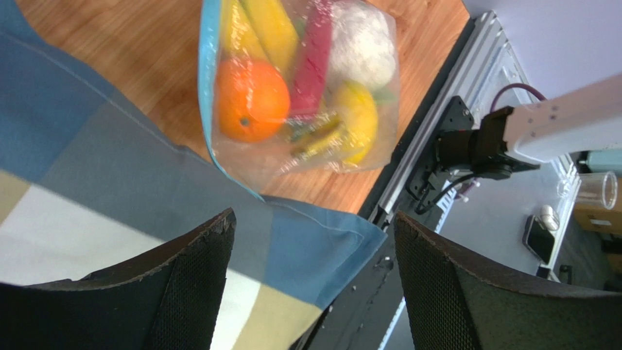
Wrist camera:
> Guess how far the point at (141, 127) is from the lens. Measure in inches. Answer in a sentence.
Relative to the camera, the point at (141, 127) sits at a depth of 8.7 inches.
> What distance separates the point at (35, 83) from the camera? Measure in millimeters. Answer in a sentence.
The point at (35, 83) has a depth from the camera of 171 millimeters.
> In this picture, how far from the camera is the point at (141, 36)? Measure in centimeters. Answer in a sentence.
Looking through the camera, the point at (141, 36) is about 29.0 centimeters away.
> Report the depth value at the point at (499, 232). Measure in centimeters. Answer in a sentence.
In this image, the depth of the point at (499, 232) is roughly 64.6 centimeters.
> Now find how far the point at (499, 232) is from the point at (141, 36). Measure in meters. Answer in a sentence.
Measured point to point, the point at (141, 36) and the point at (499, 232) are 0.692 meters apart.
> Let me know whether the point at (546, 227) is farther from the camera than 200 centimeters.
no
